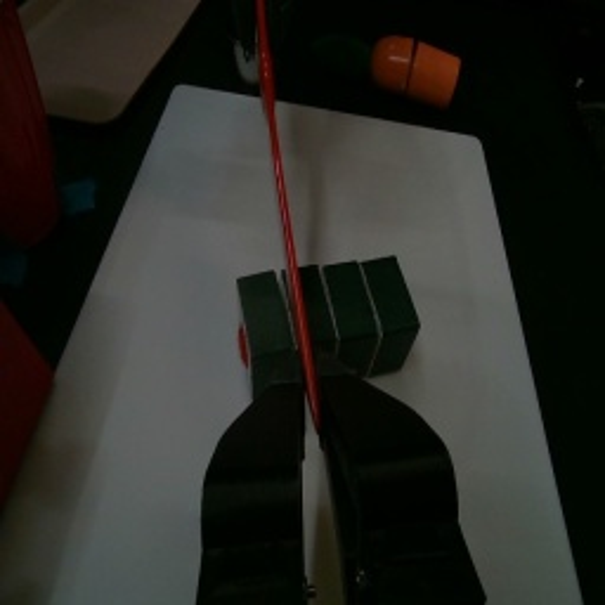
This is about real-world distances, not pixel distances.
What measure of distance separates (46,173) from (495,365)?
0.265m

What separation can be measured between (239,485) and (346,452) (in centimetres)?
2.5

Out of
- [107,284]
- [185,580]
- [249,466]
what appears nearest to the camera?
[249,466]

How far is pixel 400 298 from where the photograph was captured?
0.170 m

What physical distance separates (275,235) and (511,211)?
16.2 centimetres

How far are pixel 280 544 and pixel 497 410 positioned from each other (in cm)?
15.3

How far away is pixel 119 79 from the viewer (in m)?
0.288

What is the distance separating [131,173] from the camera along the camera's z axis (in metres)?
0.245

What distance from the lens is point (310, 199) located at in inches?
9.52

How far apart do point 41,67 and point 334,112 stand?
0.769 ft

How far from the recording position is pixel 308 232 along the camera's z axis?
0.753 feet

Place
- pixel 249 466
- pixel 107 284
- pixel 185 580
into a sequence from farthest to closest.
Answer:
pixel 107 284 → pixel 185 580 → pixel 249 466

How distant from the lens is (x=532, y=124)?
0.294m

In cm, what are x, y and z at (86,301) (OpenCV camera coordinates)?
(-12.0, -0.3, 20.0)

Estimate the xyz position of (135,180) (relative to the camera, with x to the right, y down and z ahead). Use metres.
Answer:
(-0.112, -0.064, 0.242)

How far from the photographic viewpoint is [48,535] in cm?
14.9

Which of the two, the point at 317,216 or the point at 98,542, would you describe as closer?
the point at 98,542

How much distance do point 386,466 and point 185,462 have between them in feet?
0.391

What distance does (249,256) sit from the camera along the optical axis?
219 millimetres

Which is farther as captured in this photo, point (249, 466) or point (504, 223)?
point (504, 223)

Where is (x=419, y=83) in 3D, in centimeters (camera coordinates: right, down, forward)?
(9.1, -13.1, 28.1)

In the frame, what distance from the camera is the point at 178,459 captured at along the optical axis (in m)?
0.165

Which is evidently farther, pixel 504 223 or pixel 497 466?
pixel 504 223
